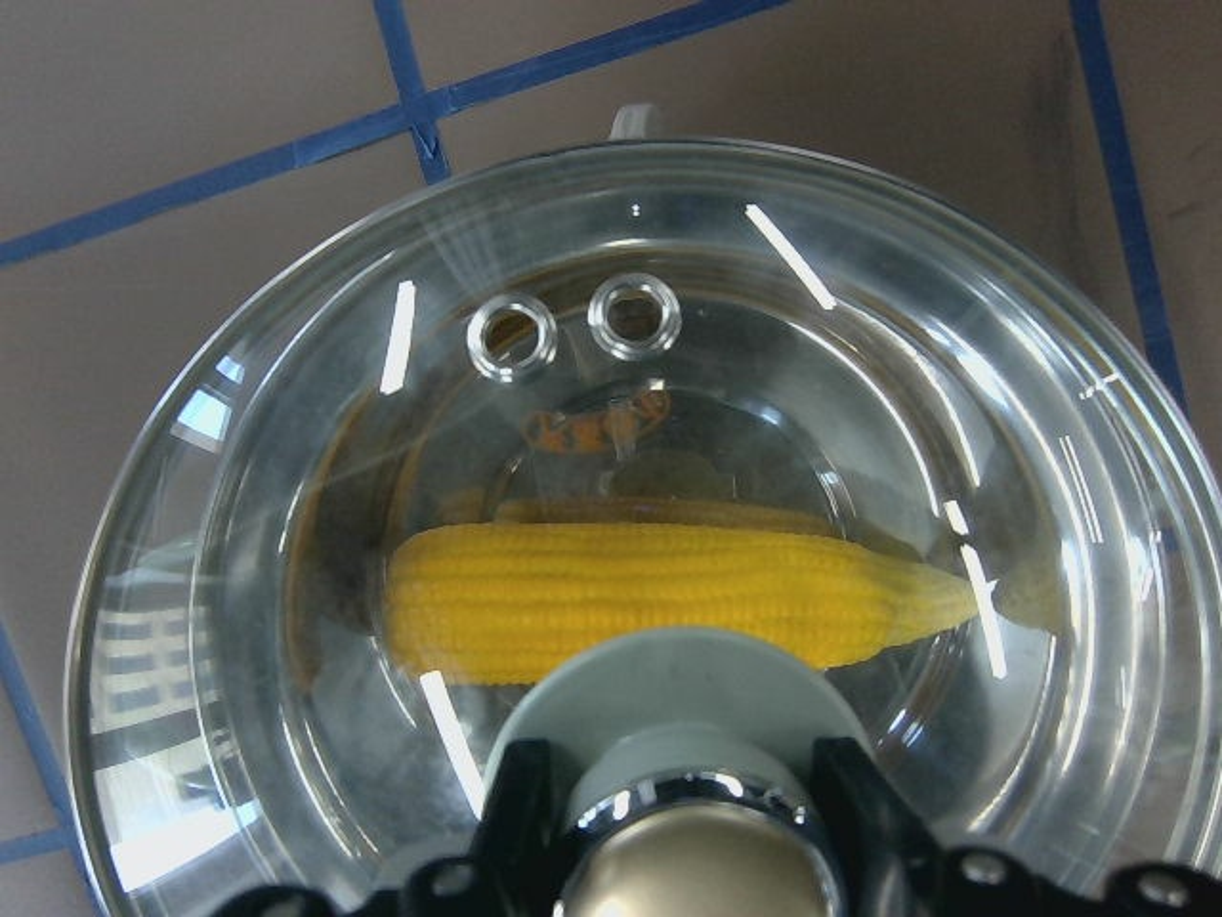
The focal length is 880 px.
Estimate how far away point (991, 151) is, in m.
0.322
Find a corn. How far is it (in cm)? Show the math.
Location: (493, 602)
Edges: (388, 603), (972, 603)
Apparent size = 972 - 388 = 584 px
Real size ≈ 15.5 cm
Distance from the camera = focal length · real size / apparent size = 880 · 15.5 / 584 = 23.4 cm
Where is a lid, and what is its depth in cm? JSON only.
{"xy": [718, 339], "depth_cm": 23.0}
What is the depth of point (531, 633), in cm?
23.8
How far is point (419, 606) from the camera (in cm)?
23.5
